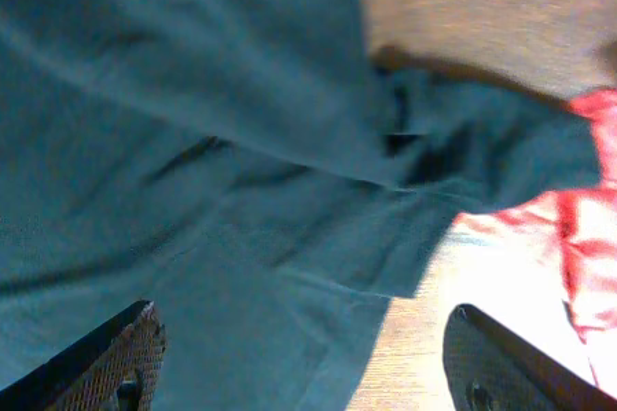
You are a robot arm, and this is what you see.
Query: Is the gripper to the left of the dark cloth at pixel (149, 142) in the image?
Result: No.
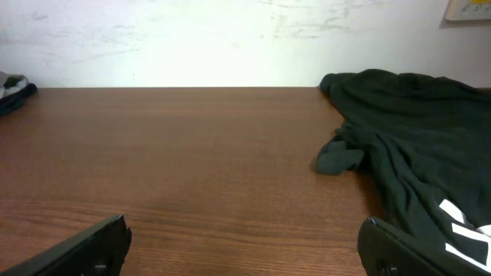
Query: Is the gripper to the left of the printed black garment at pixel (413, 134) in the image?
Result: Yes.
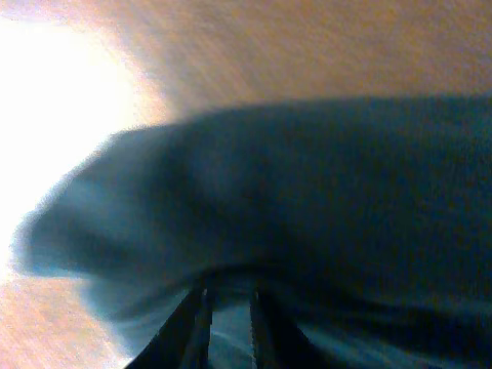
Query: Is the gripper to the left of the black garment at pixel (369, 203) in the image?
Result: Yes.
